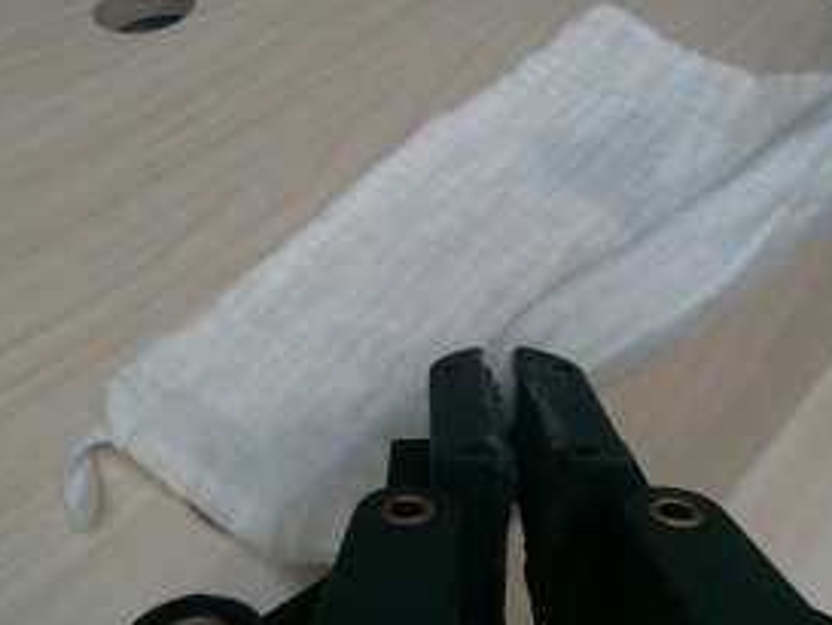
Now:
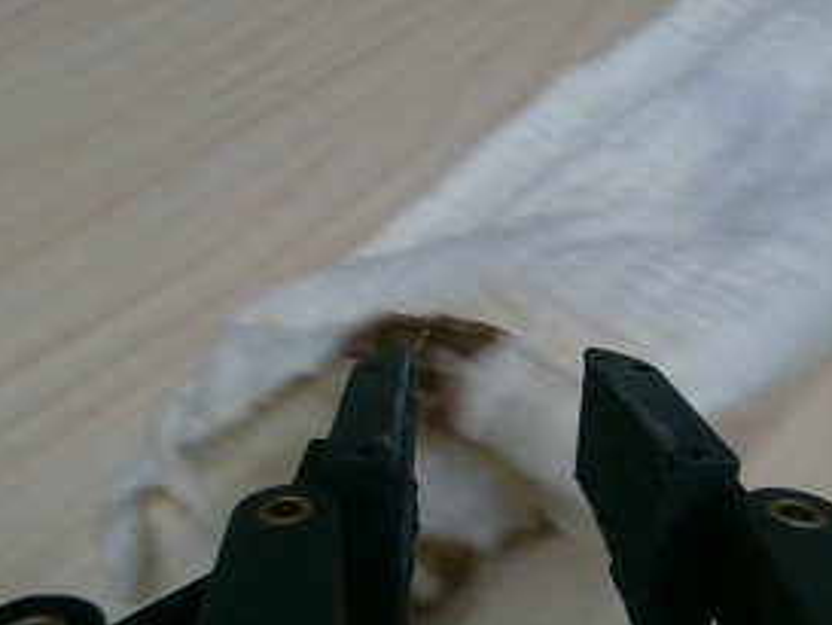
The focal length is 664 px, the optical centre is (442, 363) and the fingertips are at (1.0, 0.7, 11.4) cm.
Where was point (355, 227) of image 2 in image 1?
[257, 245]
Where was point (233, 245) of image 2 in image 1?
[159, 262]
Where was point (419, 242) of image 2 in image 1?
[312, 256]
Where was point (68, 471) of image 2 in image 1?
[33, 435]
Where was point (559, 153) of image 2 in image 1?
[424, 184]
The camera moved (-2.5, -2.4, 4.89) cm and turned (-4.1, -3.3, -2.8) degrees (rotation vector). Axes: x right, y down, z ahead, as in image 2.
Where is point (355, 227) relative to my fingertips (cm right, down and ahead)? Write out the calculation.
Match in image 1: (257, 245)
Lens distortion: small
Without the rotation = (257, 245) rotated by (4.1, 3.3, 2.8) degrees = (302, 189)
Disparity in x = 302 − 355 = -53 px
Pixels from centre = 302 − 442 = -140 px
Depth = (focal length × move right − pixels from centre × move ahead) ÷ disparity = (664 × (-2.5) − (-140) × 4.89) ÷ (-53) = (-1660 − (-684.6)) ÷ (-53) = -975.4 ÷ (-53) = 18.4 cm
Right of the camera = (x − centre x) × depth ÷ focal length = (355 − 442) × 18.4 ÷ 664 = -2.4 cm
Down from the camera = (y − centre y) × depth ÷ focal length = (227 − 363) × 18.4 ÷ 664 = -3.8 cm
Offset = (right, down, depth) − fingertips = (-2.4, -3.8, 18.4) − (1.0, 0.7, 11.4) = (-3.4, -4.5, 7.0) cm
Between the fingers? no
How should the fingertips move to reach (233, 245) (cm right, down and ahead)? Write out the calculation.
Match in image 1: (159, 262)
Lens distortion: small
Without the rotation = (159, 262) rotated by (4.1, 3.3, 2.8) degrees = (206, 203)
Disparity in y = 203 − 245 = -42 px
Pixels from centre = 203 − 363 = -160 px
Depth = (focal length × move down − pixels from centre × move ahead) ÷ disparity = (664 × (-2.4) − (-160) × 4.89) ÷ (-42) = (-1593.6 − (-782.4)) ÷ (-42) = -811.2 ÷ (-42) = 19.3 cm
Right of the camera = (x − centre x) × depth ÷ focal length = (233 − 442) × 19.3 ÷ 664 = -6.1 cm
Down from the camera = (y − centre y) × depth ÷ focal length = (245 − 363) × 19.3 ÷ 664 = -3.4 cm
Offset = (right, down, depth) − fingertips = (-6.1, -3.4, 19.3) − (1.0, 0.7, 11.4) = (-7.1, -4.1, 7.9) cm
Between the fingers? no
